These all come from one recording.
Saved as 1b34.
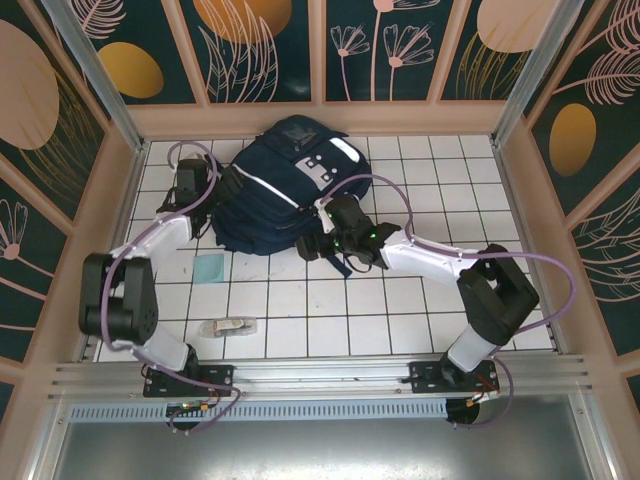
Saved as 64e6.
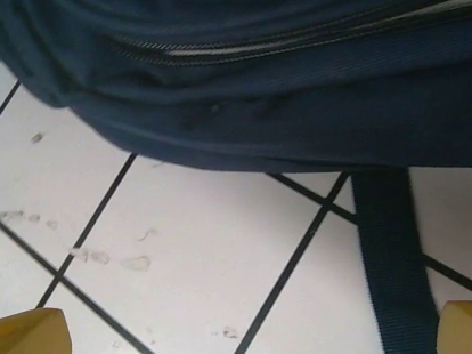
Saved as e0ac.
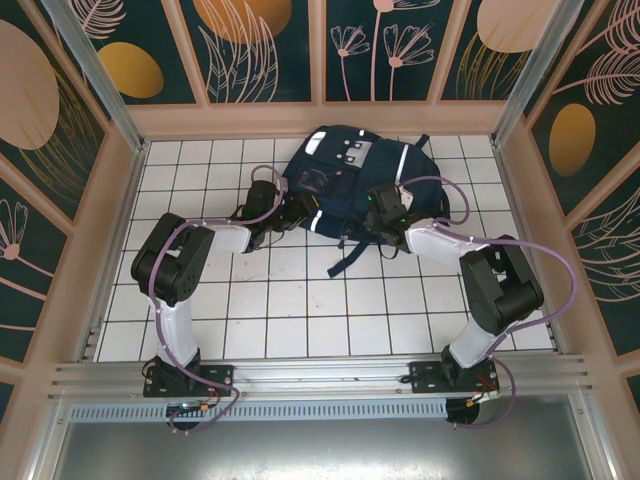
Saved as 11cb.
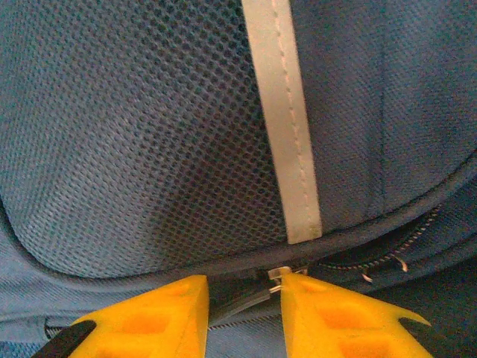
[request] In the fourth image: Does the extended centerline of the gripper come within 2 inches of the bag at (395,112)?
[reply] No
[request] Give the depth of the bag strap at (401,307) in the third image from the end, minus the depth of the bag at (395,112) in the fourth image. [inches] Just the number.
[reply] 3.8
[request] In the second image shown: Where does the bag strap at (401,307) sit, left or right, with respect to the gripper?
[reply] right
